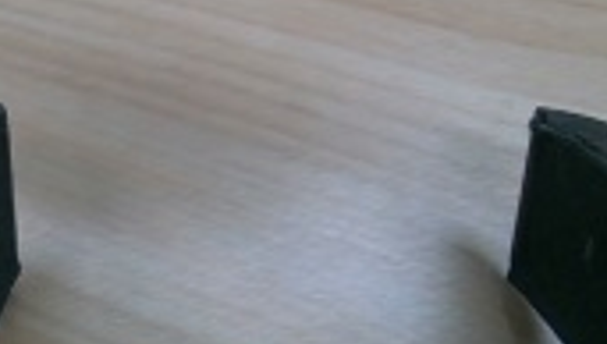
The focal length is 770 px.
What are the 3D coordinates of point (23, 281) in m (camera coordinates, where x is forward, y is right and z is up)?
(0.103, -0.039, -0.015)

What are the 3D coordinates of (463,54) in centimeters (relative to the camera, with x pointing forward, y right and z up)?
(12.8, 2.5, 1.9)

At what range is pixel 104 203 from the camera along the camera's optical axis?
10.9 centimetres

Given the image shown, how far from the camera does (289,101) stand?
4.75 inches

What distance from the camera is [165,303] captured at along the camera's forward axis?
4.09 inches

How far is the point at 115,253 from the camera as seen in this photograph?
0.11 m

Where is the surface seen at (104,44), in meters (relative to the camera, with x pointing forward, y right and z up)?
(0.122, -0.032, 0.021)

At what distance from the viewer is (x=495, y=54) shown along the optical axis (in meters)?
0.13

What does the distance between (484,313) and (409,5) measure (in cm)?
5.3

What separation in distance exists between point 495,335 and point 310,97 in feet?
0.14

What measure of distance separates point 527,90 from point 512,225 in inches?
0.94

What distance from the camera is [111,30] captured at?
4.85 inches

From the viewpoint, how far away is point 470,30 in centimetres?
13.1

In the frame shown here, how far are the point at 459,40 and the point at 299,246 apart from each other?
0.05m

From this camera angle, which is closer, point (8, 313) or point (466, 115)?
point (8, 313)

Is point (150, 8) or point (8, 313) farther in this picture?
point (150, 8)

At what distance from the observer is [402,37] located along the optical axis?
0.423 ft

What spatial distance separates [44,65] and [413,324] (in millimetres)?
68

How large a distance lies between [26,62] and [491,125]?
74 millimetres

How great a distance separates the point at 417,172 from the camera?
0.386 feet
